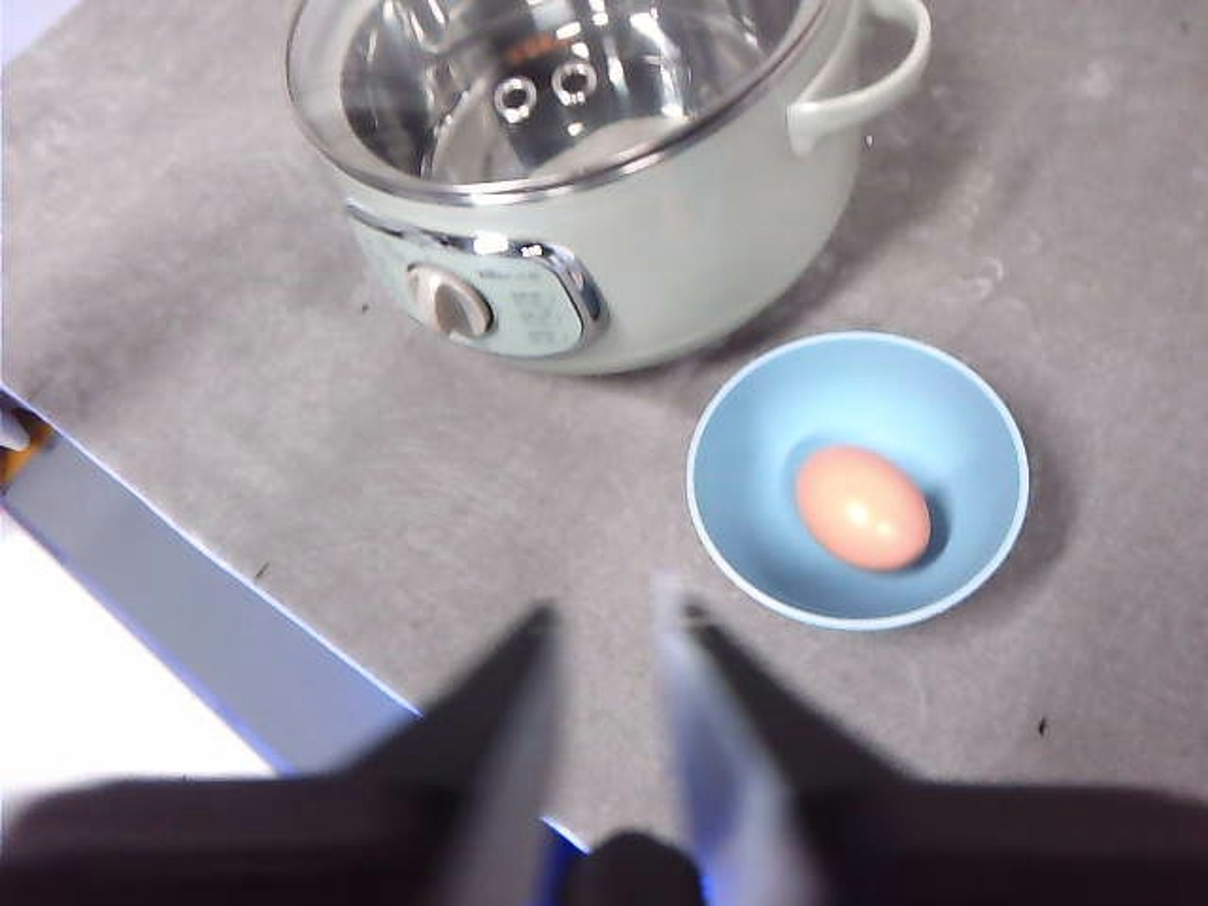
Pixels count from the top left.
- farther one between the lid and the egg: The lid.
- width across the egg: 5.7 centimetres.
